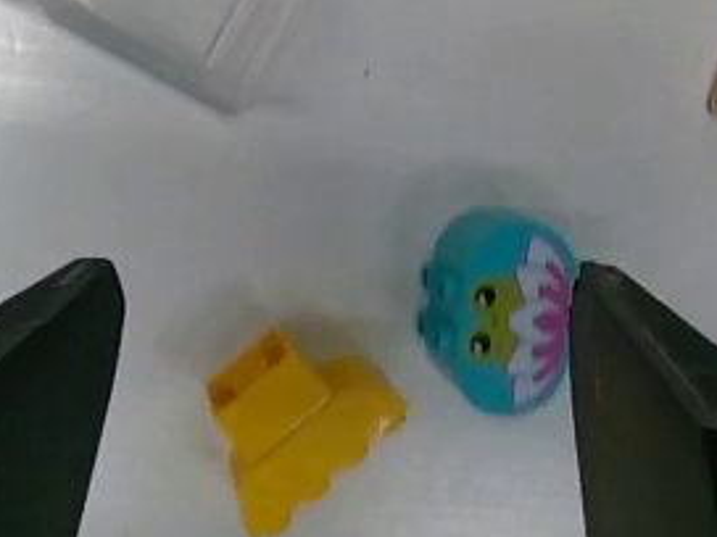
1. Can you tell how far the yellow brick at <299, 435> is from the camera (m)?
0.318 metres
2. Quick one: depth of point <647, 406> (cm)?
9.6 centimetres
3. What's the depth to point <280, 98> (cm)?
32.7 centimetres
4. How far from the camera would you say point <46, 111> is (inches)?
12.2 inches
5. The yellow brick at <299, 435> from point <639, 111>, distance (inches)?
6.4 inches
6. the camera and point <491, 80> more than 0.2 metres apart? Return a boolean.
true
